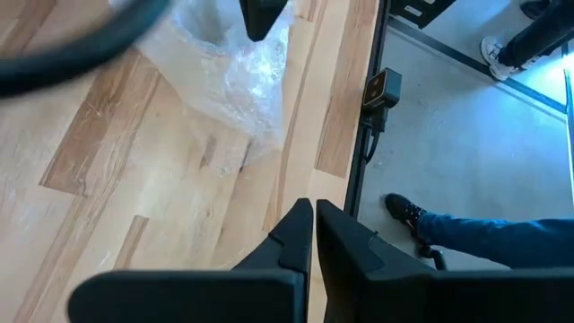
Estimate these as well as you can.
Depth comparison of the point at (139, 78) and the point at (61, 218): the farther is the point at (139, 78).
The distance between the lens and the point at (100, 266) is 276 millimeters.
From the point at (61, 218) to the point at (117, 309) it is 313 millimeters.
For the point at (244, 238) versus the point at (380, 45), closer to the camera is the point at (244, 238).
